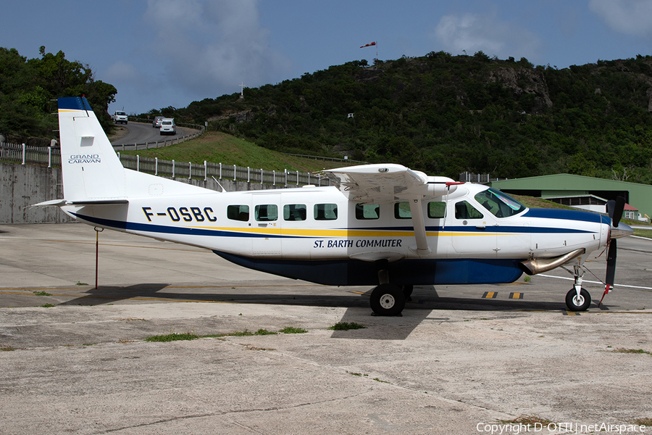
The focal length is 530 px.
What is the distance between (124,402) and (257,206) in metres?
7.05

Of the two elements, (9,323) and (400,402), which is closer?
(400,402)

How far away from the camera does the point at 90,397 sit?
5398 millimetres

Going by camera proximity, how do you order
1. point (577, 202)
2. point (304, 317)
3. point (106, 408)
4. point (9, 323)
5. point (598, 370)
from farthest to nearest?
point (577, 202)
point (304, 317)
point (9, 323)
point (598, 370)
point (106, 408)

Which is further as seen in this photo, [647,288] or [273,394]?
[647,288]

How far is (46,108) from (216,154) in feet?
74.9

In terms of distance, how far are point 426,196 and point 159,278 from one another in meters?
8.69

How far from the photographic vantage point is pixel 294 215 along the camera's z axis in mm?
11805

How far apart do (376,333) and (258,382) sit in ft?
10.9

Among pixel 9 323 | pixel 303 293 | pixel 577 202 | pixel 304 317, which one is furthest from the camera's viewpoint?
pixel 577 202

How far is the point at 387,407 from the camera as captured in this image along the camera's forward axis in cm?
527

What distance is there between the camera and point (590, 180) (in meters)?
65.9

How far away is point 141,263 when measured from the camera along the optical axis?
1823 centimetres

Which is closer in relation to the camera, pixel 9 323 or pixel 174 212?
pixel 9 323

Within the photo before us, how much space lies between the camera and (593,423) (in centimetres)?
484

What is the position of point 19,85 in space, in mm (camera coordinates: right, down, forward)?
(-33803, -14487, 58500)

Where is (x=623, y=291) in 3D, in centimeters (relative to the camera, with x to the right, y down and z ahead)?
(817, 204, 1458)

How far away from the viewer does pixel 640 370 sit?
6688mm

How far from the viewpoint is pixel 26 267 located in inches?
613

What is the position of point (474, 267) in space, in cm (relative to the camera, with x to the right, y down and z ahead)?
(318, 107, 1141)

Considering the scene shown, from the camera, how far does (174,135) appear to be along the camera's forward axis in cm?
6525

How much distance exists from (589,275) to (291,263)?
38.4ft

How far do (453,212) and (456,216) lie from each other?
4.4 inches
